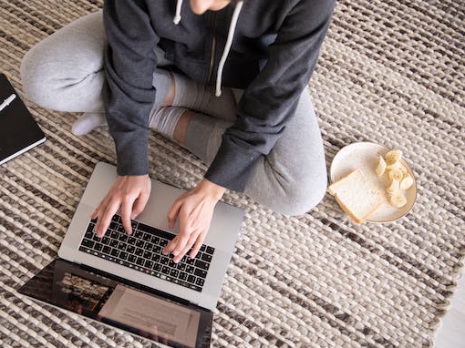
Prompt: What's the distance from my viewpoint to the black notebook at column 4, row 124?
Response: Approximately 1.245 meters.

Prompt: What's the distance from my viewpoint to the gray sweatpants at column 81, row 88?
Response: Approximately 1.133 meters.

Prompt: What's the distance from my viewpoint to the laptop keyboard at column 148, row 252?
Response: Approximately 1.131 meters.

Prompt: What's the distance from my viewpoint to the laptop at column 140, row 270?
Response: Approximately 1.123 meters.

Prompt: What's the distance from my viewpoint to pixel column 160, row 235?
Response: Approximately 1.141 meters.

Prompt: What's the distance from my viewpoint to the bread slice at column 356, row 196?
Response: Approximately 1.239 meters.

